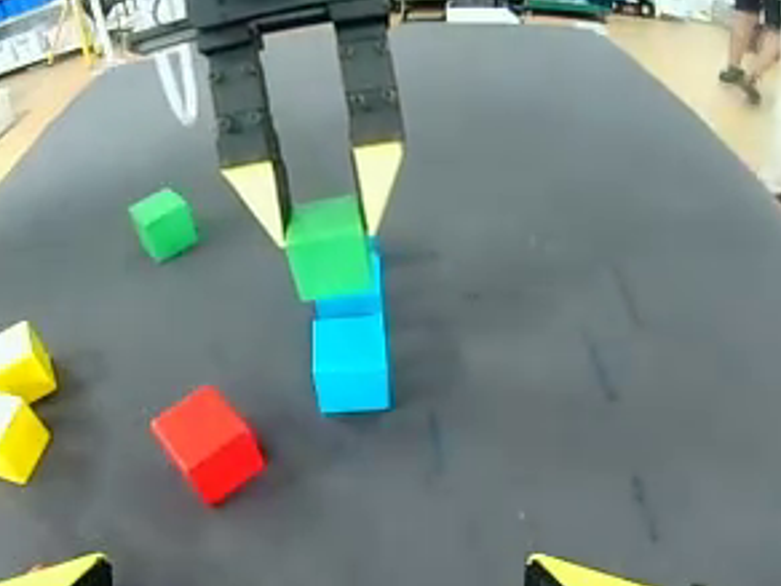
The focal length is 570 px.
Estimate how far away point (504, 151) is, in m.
0.39
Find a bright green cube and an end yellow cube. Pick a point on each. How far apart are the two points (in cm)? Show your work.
Bright green cube: pixel (324, 239), depth: about 21.1 cm
End yellow cube: pixel (14, 357), depth: about 25.1 cm
Difference in the image plane: about 16.3 cm
Depth difference = 25.1 - 21.1 = 4.0 cm
Straight-line distance = sqrt(difference in the image plane^2 + depth difference^2) = sqrt(16.3^2 + 4.0^2) = 16.8 cm
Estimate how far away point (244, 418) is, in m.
0.25
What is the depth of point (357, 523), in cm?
21.1
